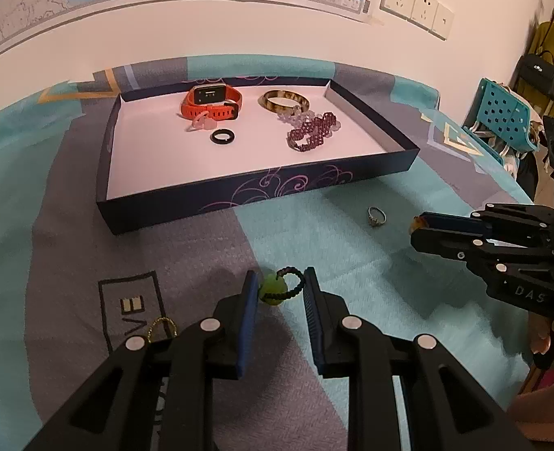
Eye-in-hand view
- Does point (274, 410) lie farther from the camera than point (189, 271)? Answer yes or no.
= No
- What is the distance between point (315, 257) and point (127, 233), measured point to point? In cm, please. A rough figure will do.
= 13
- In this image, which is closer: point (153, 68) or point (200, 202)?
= point (200, 202)
